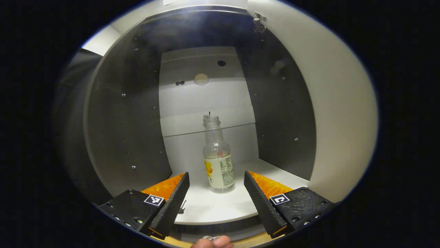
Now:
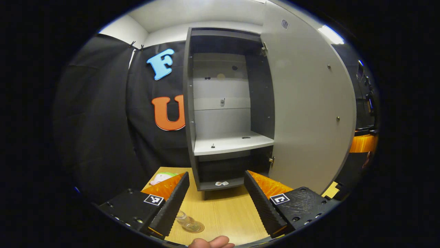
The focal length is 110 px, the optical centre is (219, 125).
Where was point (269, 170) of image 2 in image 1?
hidden
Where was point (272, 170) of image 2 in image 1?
hidden
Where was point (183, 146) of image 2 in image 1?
hidden
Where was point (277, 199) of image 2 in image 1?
on the gripper
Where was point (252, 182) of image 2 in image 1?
on the gripper
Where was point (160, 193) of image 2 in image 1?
on the gripper
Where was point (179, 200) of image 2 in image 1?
on the gripper
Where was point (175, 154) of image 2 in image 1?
hidden
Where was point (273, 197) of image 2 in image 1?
on the gripper
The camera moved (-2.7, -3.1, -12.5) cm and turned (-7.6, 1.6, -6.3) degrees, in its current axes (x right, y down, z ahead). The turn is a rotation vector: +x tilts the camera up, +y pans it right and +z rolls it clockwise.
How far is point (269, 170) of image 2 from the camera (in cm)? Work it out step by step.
Same point in image 1: hidden, so can't triangulate
Estimated depth ≈ 42.4 cm
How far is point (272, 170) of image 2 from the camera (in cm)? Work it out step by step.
Same point in image 1: hidden, so can't triangulate
Estimated depth ≈ 40.3 cm
